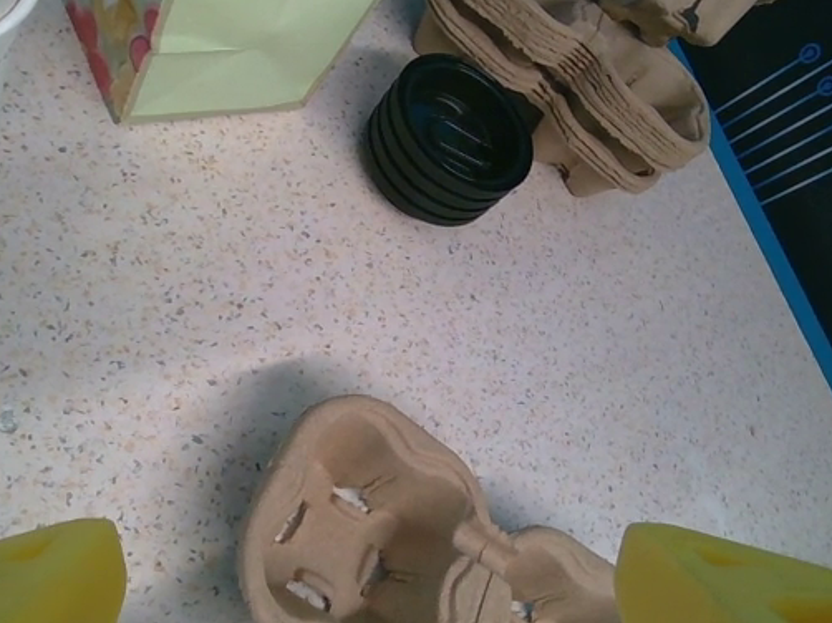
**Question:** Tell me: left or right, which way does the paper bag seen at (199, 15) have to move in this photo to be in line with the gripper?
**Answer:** right

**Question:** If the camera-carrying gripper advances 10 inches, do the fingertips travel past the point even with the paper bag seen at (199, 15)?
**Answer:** yep

